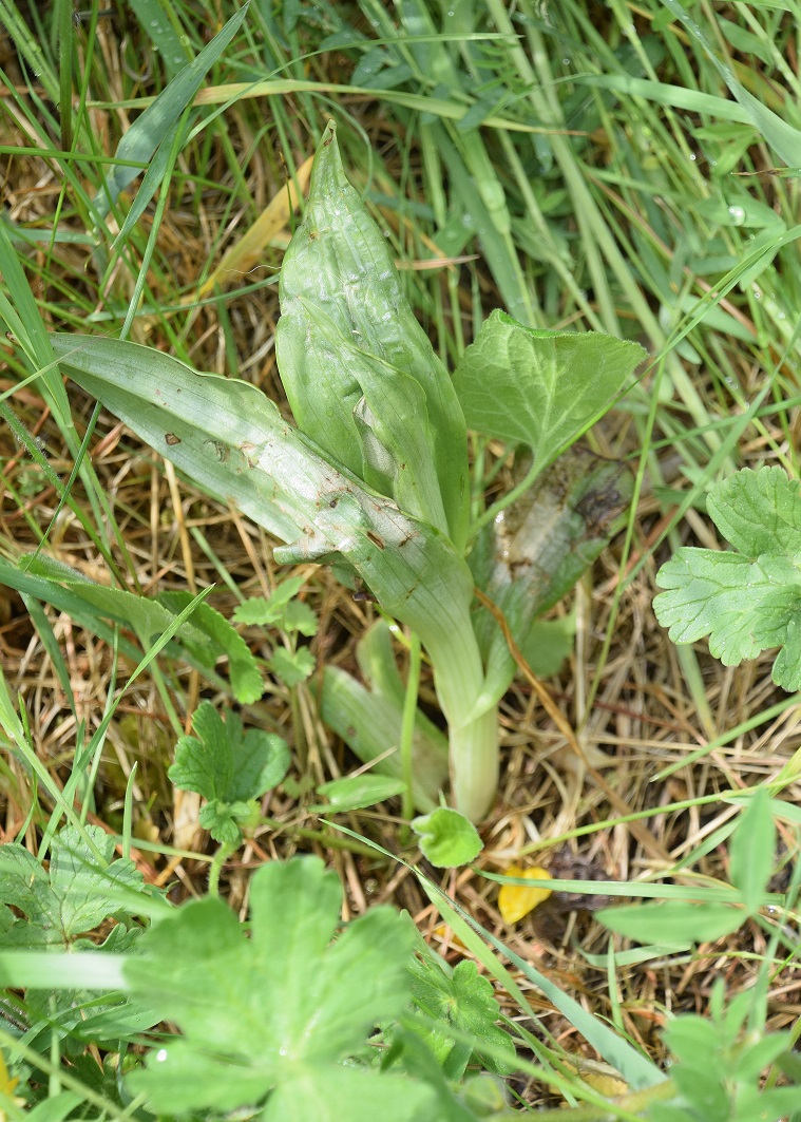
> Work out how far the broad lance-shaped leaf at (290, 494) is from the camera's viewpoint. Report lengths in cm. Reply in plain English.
Approximately 25.5 cm.
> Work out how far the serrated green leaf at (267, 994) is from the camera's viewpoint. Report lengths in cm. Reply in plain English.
Approximately 19.3 cm.
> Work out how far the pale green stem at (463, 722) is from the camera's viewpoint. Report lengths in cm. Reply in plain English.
Approximately 29.2 cm.
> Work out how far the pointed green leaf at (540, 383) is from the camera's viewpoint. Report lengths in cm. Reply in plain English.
Approximately 26.4 cm.
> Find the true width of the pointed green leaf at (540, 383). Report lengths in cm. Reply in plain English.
I'd say 3.6 cm.
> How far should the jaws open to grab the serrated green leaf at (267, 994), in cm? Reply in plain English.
The serrated green leaf at (267, 994): about 4.7 cm.
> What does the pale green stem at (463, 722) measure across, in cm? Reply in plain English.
The pale green stem at (463, 722): about 1.1 cm.
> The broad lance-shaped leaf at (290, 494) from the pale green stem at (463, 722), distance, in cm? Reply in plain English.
Around 7.2 cm.
